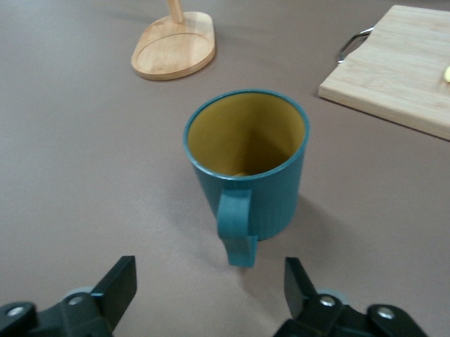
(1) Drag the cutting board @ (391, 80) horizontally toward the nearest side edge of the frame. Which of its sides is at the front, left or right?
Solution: Right.
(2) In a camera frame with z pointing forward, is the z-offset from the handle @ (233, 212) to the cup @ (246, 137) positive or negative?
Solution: Positive.
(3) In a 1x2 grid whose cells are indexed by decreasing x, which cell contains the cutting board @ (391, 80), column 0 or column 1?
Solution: Column 0.
